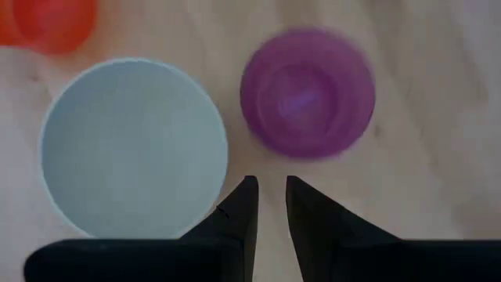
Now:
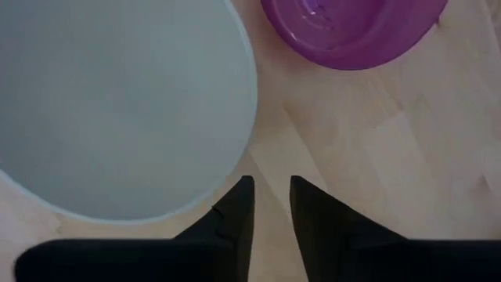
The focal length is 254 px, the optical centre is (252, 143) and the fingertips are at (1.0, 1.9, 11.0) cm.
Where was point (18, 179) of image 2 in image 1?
[57, 203]
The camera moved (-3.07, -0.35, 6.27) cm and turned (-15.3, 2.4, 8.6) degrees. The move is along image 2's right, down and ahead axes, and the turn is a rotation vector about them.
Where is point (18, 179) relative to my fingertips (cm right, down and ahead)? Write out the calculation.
Same point in image 1: (57, 203)
Lens distortion: small
Without the rotation = (57, 203) rotated by (15.3, -2.4, -8.6) degrees = (54, 164)
Parallax in x = 54 − 18 = 36 px
Pixels from centre = 54 − 252 = -198 px
Depth = (focal length × move right − pixels from centre × move ahead) ÷ parallax = (254 × (-3.07) − (-198) × 6.27) ÷ 36 = (-779.78 − (-1241.46)) ÷ 36 = 461.68 ÷ 36 = 12.8 cm
Right of the camera ≈ -12.0 cm
Down from the camera ≈ 1.8 cm
Offset = (right, down, depth) − fingertips = (-12.0, 1.8, 12.8) − (1.0, 1.9, 11.0) = (-13.0, -0.1, 1.8) cm
Between the fingers? no
